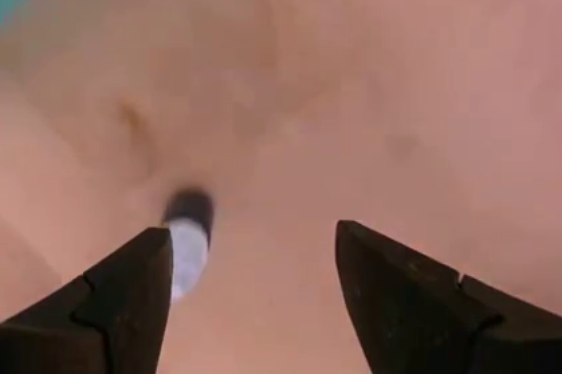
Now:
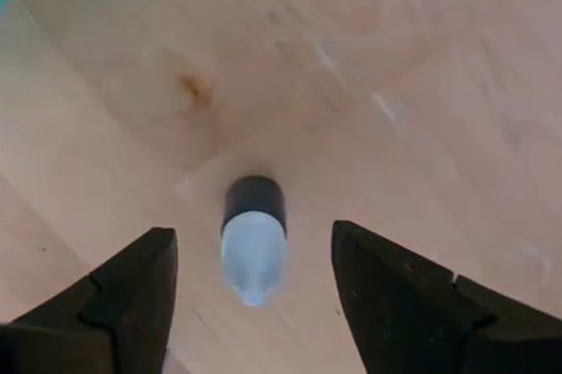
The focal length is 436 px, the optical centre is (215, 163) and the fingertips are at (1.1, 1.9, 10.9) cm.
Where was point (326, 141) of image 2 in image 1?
[249, 157]
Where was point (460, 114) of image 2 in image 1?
[359, 133]
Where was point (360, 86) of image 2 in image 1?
[274, 112]
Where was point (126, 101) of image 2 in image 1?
[77, 130]
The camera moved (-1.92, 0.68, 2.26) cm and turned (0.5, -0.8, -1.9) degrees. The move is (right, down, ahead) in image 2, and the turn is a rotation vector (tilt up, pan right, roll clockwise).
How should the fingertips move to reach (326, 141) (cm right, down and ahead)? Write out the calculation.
Same point in image 1: (249, 157)
Lens distortion: small
With the camera's turn undone = (249, 157) rotated by (-0.5, 0.8, 1.9) degrees = (255, 162)
Disparity in x = 255 - 326 = -71 px
Pixels from centre = 255 - 215 = 40 px
Depth = (focal length · move right - pixels from centre · move ahead) / disparity = (436 · (-1.92) - 40 · 2.26) / (-71) = (-837.12 - 90.4) / (-71) = -927.52 / (-71) = 13.1 cm
Right of the camera = (x - centre x) · depth / focal length = (326 - 215) · 13.1 / 436 = 3.3 cm
Down from the camera = (y - centre y) · depth / focal length = (141 - 163) · 13.1 / 436 = -0.7 cm
Offset = (right, down, depth) - fingertips = (3.3, -0.7, 13.1) - (1.1, 1.9, 10.9) = (2.2, -2.6, 2.2) cm
Between the fingers? no
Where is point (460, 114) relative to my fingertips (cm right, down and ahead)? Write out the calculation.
Same point in image 1: (359, 133)
Lens distortion: small
With the camera's turn undone = (359, 133) rotated by (-0.5, 0.8, 1.9) degrees = (367, 142)
Disparity in x = 367 - 460 = -93 px
Pixels from centre = 367 - 215 = 152 px
Depth = (focal length · move right - pixels from centre · move ahead) / disparity = (436 · (-1.92) - 152 · 2.26) / (-93) = (-837.12 - 343.52) / (-93) = -1180.64 / (-93) = 12.7 cm
Right of the camera = (x - centre x) · depth / focal length = (460 - 215) · 12.7 / 436 = 7.1 cm
Down from the camera = (y - centre y) · depth / focal length = (114 - 163) · 12.7 / 436 = -1.4 cm
Offset = (right, down, depth) - fingertips = (7.1, -1.4, 12.7) - (1.1, 1.9, 10.9) = (6.0, -3.3, 1.8) cm
Between the fingers? no
